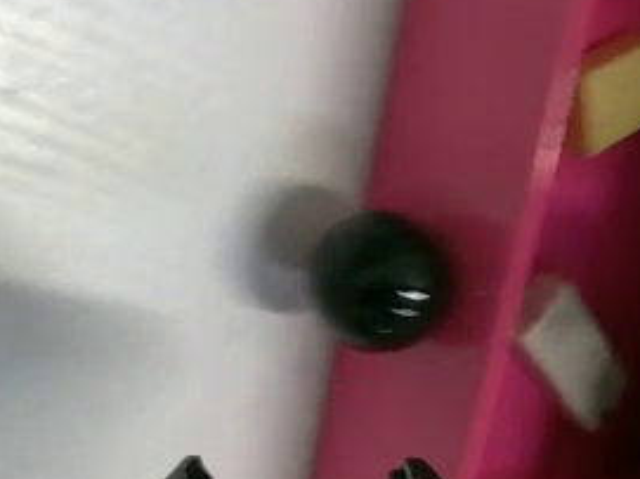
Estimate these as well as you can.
Q1. What is the direct line distance between the spot at (603, 390) and the drawer near (487, 112) in millimeters? Roughly is fine.
A1. about 117 mm

Q2. Could you estimate how far the drawer near (487, 112) is from the camera in millimeters? Roughly is fine.
A2. about 190 mm

Q3. What's the camera depth reading for the spot at (629, 414) in millimeters? Roughly is fine.
A3. about 285 mm

Q4. Checking: how far is the spot at (603, 390) from my camera right now in millimeters? Roughly is fine.
A4. about 270 mm

